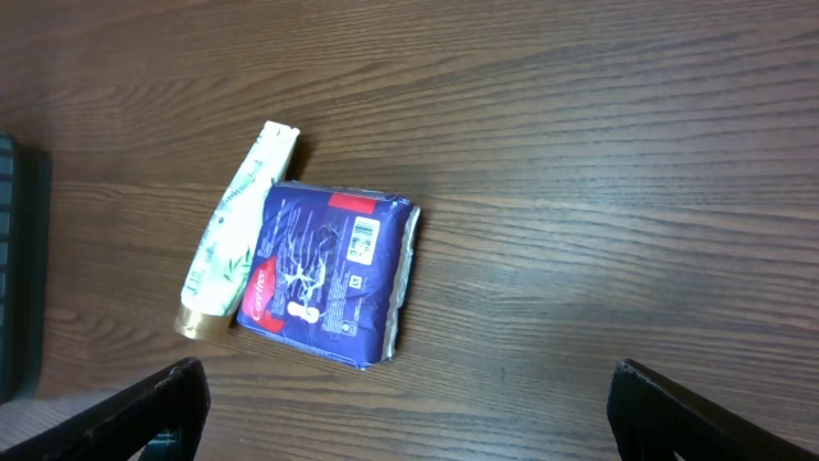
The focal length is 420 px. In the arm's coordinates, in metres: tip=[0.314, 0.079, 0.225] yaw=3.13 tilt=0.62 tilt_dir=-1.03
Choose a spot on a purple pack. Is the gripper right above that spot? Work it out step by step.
Purple pack: at (323, 301)
Spot straight below the gripper: (515, 301)
Gap right in the picture ~ -0.132 m
Gap up in the picture ~ 0.000 m
Picture right, in the arm's axes = (cos(yaw), sin(yaw)) = (cos(3.13), sin(3.13)) = (-1.000, 0.012)
Picture up, in the arm's axes = (-sin(yaw), cos(yaw)) = (-0.012, -1.000)
Move = gap right * picture right + gap up * picture up = -0.132 * (-1.000, 0.012) + 0.000 * (-0.012, -1.000) = (0.132, -0.002) m
Goal = tip + move = (0.314, 0.079) + (0.132, -0.002) = (0.446, 0.077) m
Length of the move = sqrt(0.132**2 + (-0.002)**2) = 0.132 m
Lined up (within 0.02 m)? 0.132 >= 0.02, so no
